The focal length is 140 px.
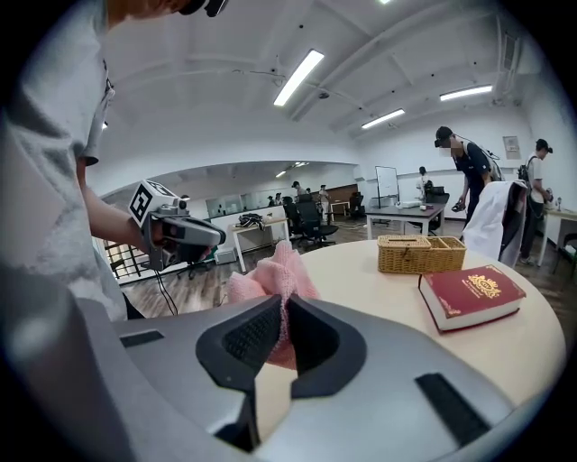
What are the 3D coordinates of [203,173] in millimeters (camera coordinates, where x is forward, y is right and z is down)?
(3929, -2804, -1845)

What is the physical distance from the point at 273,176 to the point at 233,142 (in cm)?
228.3

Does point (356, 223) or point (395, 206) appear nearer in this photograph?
point (395, 206)

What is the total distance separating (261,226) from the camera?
2209 millimetres

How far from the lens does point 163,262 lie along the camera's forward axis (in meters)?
0.20

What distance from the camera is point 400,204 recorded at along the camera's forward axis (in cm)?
148.9

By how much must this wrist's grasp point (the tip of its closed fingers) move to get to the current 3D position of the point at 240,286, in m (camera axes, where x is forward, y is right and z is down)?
(0.012, -0.037, 0.001)

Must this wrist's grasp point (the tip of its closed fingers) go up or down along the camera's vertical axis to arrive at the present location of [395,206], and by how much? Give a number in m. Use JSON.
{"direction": "up", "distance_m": 0.408}

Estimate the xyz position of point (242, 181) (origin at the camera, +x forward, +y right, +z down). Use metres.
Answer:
(4.542, -1.609, -1.674)

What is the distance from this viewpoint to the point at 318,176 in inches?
210.30

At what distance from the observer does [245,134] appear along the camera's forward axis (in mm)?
2881

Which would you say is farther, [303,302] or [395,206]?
[395,206]

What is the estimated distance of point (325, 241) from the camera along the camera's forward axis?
2.72 m

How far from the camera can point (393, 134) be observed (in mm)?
3182

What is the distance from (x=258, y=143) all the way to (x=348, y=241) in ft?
10.54

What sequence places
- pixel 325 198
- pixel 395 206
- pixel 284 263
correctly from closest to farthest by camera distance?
pixel 284 263
pixel 395 206
pixel 325 198

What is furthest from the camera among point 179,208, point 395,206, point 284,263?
point 395,206

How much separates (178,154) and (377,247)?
382.7 cm

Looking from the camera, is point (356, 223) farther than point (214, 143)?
Yes

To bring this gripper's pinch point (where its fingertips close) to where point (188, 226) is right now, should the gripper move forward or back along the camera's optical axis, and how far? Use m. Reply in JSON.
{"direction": "forward", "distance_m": 0.071}

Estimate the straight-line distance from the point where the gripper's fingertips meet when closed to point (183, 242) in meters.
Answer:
0.17

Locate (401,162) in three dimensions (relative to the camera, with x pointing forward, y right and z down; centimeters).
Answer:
(333.0, 363.4, -211.2)

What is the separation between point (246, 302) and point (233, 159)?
3.52 metres

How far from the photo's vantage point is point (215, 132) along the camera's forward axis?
257.4 cm

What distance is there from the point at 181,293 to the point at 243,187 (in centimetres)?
383.8

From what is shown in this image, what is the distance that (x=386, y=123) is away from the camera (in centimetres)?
296.5
